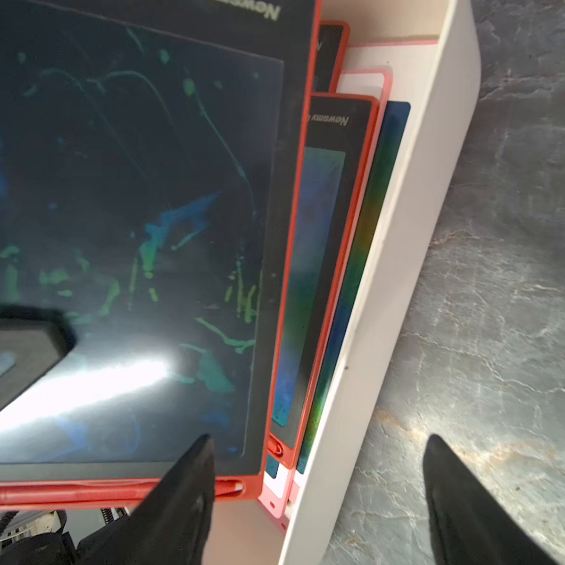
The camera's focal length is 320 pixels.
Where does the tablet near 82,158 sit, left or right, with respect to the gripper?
Left
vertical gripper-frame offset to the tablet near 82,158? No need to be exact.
Up: 73 mm
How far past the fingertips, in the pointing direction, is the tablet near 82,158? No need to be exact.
Around 49 mm
